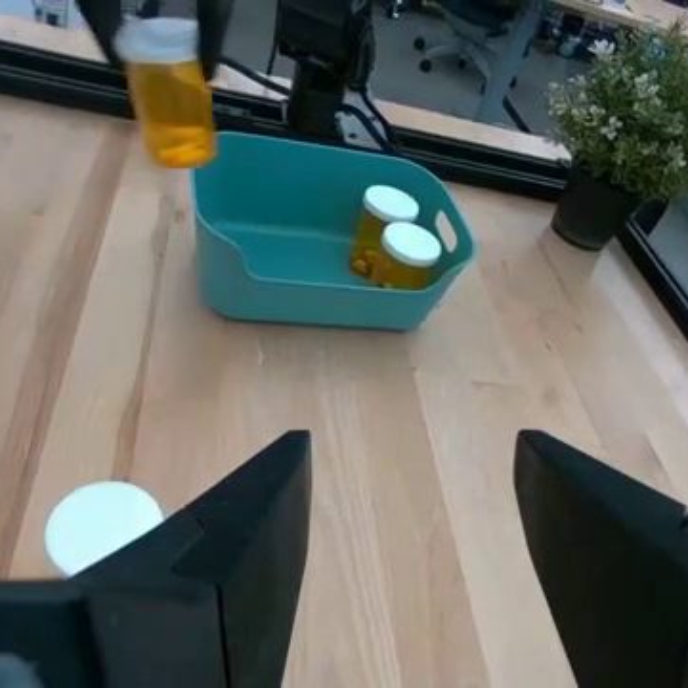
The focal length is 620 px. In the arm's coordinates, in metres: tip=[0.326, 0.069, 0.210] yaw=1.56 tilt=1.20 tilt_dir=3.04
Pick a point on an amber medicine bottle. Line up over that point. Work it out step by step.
Amber medicine bottle: at (174, 104)
Spot straight below the gripper: below the image
Error right in the image ≈ -0.093 m
Error up in the image ≈ 0.253 m
Image right, in the arm's axes = (cos(yaw), sin(yaw)) = (cos(1.56), sin(1.56)) = (0.011, 1.000)
Image up, in the arm's axes = (-sin(yaw), cos(yaw)) = (-1.000, 0.011)
Move = error right * image right + error up * image up = -0.093 * (0.011, 1.000) + 0.253 * (-1.000, 0.011) = (-0.254, -0.090) m
New position = tip + move = (0.326, 0.069) + (-0.254, -0.090) = (0.072, -0.021) m
Distance to move = sqrt((-0.254)^2 + (-0.090)^2) = 0.269 m
Lined up before moving (within 0.02 m)? 0.269 >= 0.02, so no
